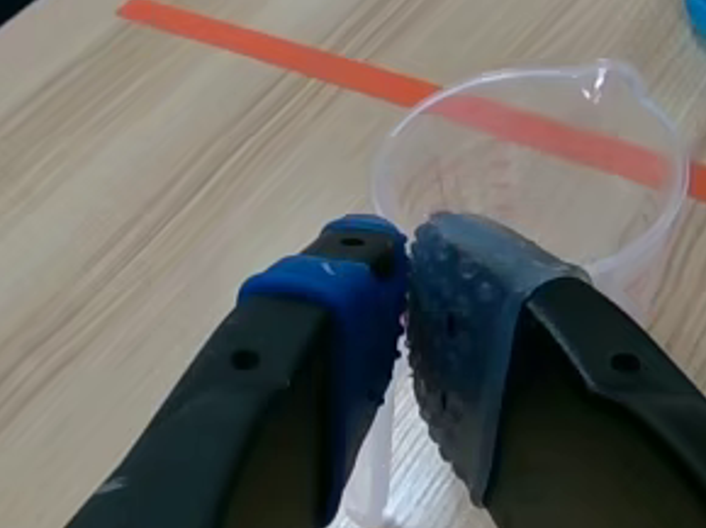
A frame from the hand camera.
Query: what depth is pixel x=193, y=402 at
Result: 7.3 centimetres from the camera.
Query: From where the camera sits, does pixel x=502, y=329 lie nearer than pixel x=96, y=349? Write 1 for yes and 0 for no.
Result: 1
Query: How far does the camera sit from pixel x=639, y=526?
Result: About 7.2 centimetres from the camera.
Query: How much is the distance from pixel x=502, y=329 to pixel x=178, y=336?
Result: Around 30.4 centimetres.
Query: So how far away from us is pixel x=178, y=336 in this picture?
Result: 38.3 centimetres or so.
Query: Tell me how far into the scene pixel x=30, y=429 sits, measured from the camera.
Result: 36.3 centimetres from the camera.
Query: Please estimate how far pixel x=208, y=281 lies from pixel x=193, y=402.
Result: They're about 33.2 centimetres apart.
